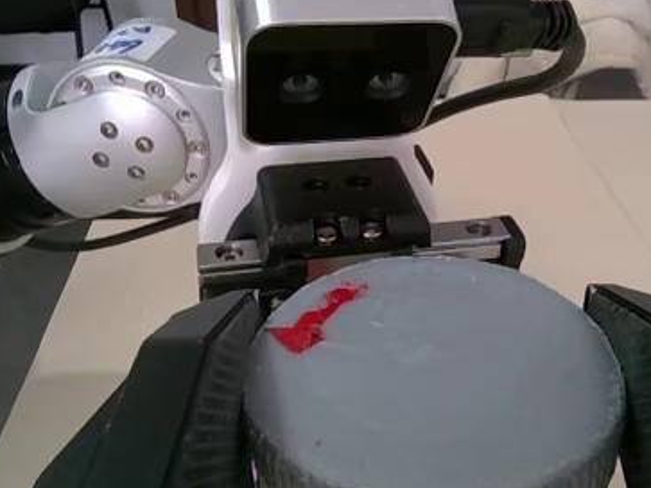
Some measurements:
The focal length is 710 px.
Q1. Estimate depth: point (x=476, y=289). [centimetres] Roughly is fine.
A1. about 10 cm

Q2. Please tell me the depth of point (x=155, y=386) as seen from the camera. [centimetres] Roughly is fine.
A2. about 7 cm

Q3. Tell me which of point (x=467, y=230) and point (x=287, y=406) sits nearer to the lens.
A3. point (x=287, y=406)

